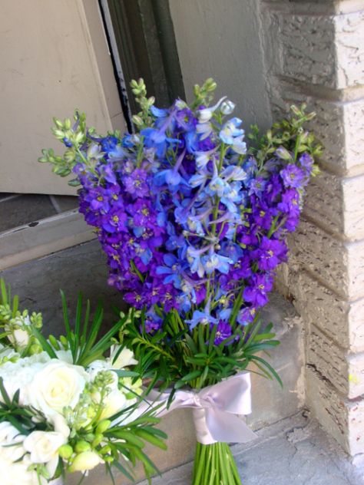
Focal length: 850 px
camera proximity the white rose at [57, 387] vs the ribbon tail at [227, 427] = The white rose.
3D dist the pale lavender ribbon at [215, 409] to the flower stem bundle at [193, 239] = 26.0 cm.
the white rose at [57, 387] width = 6.5 cm.
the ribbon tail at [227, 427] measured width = 3.7 cm.
